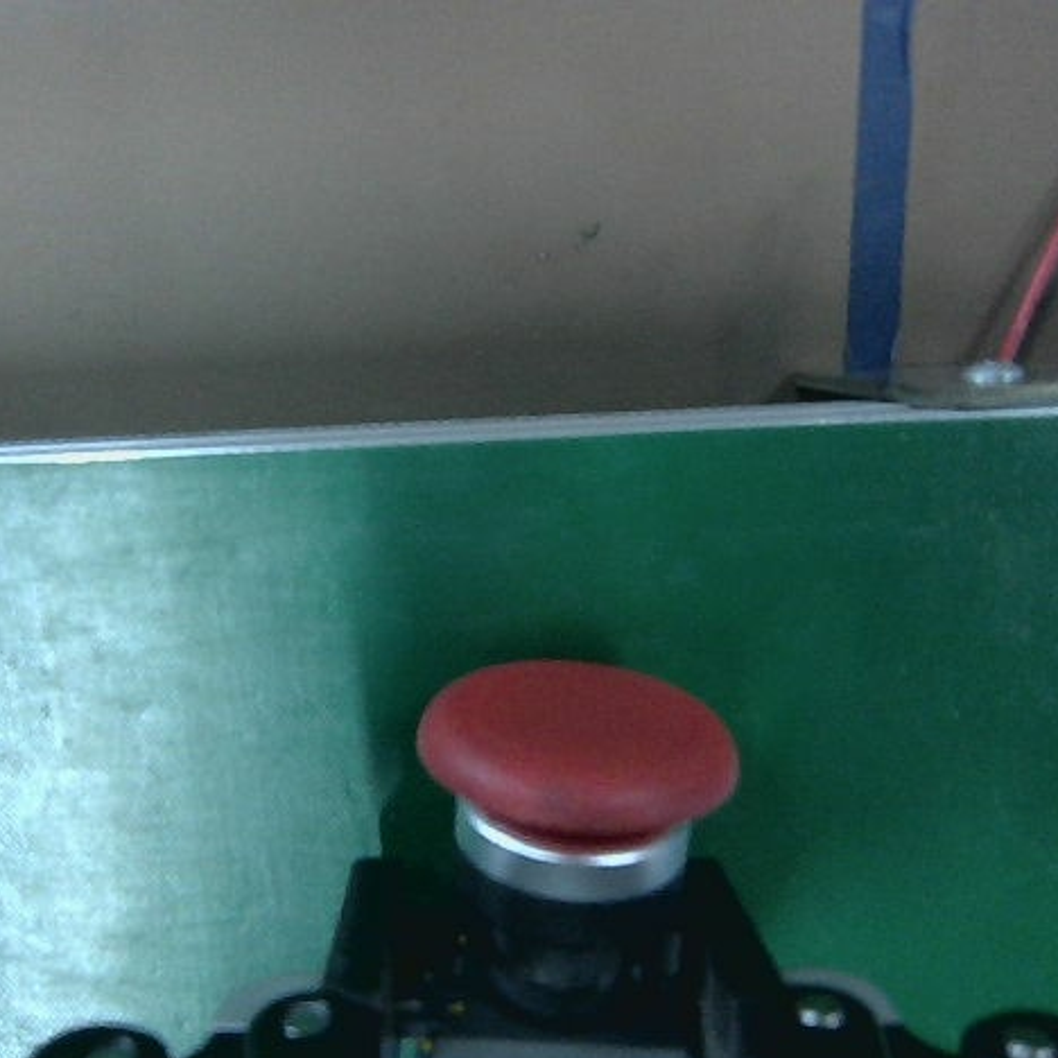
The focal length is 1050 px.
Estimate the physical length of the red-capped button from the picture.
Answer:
4 cm
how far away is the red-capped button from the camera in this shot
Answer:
13 cm
